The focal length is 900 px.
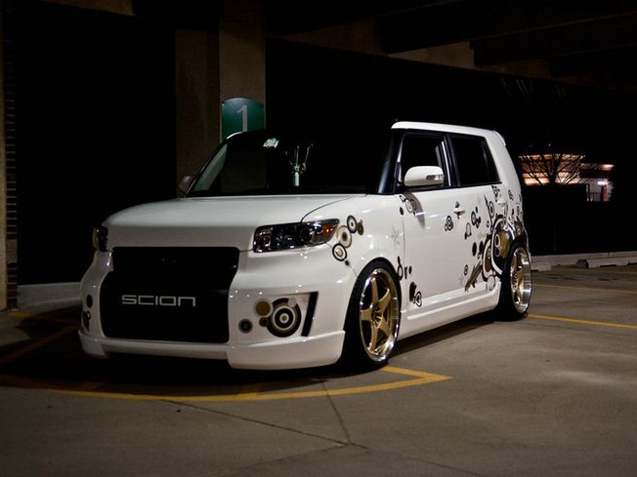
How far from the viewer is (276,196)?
21.8 ft

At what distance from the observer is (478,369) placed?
253 inches

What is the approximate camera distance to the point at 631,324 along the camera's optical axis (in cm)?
860

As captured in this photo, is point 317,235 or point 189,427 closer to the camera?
point 189,427

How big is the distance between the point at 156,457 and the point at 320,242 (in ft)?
6.52

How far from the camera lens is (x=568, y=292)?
11734 mm

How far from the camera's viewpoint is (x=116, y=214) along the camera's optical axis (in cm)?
649

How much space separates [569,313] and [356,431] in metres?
5.29

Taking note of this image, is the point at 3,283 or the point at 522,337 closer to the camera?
the point at 522,337

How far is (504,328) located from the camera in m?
8.38

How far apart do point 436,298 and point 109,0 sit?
7.00 meters

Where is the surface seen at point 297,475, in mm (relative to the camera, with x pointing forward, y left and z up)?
(3946, 92, -1040)

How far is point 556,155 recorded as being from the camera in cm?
7961

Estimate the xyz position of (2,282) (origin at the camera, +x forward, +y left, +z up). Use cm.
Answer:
(997, 349, -49)

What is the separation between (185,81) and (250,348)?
798cm

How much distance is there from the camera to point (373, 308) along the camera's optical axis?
6.27m

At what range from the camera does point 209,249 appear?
575 cm

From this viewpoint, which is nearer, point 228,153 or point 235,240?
point 235,240

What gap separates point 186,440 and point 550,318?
539cm

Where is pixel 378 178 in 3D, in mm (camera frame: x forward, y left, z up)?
(6621, -442, 438)

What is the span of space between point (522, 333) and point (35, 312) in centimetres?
536

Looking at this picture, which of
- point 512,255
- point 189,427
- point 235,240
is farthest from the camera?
point 512,255

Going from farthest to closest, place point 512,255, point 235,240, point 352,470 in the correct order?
point 512,255 → point 235,240 → point 352,470
